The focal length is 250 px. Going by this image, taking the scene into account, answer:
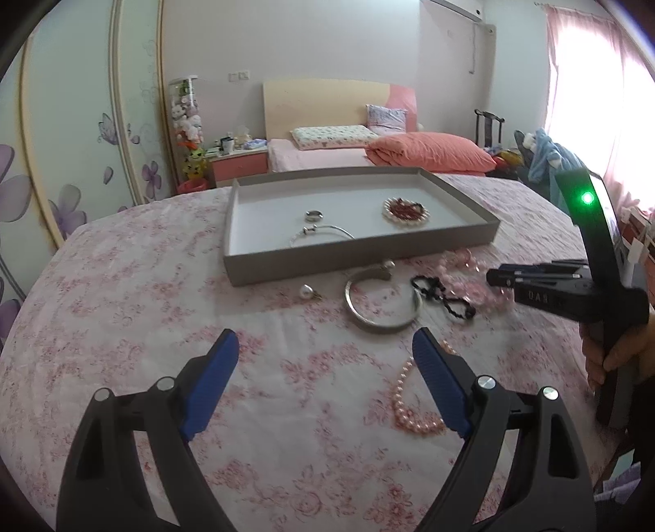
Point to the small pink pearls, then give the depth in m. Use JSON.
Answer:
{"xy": [414, 405], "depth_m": 0.140}

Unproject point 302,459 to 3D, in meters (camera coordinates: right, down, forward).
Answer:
(-0.014, 0.111, 0.114)

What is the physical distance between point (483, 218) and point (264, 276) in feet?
0.969

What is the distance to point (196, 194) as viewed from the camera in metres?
0.404

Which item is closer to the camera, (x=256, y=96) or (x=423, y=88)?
(x=256, y=96)

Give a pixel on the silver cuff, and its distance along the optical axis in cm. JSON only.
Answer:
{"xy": [383, 303], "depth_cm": 21.2}

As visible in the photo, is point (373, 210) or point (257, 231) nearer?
point (257, 231)

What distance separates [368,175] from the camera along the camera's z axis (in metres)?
0.408

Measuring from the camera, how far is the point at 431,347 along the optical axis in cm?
9.2

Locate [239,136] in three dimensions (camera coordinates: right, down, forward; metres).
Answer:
(-0.749, -1.126, 1.863)

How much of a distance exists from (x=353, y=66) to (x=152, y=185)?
2004 millimetres

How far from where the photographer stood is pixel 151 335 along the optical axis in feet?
0.567

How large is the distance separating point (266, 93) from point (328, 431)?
7.536 feet

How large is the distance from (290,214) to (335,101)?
2.134 meters

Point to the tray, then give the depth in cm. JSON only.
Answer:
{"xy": [356, 256], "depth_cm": 23.7}

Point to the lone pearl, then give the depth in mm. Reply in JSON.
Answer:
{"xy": [306, 291], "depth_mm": 211}

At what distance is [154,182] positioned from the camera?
144.9 centimetres

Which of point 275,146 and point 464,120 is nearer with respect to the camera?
point 275,146

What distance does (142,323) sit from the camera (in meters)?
0.181

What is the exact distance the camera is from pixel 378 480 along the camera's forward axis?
0.102 meters

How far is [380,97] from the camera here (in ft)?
6.475
